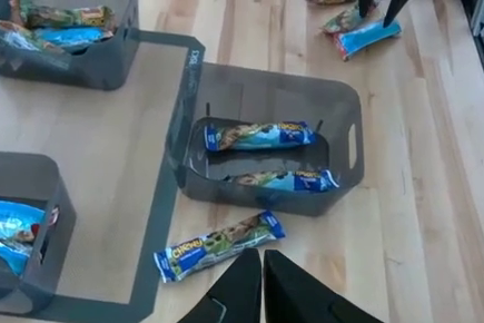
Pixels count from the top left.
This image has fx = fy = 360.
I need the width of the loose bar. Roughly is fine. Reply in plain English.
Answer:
It's about 3 centimeters across.
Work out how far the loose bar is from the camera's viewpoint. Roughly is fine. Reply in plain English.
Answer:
Looks like 37 centimeters.
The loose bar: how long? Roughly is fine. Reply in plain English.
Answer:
13 centimeters, roughly.
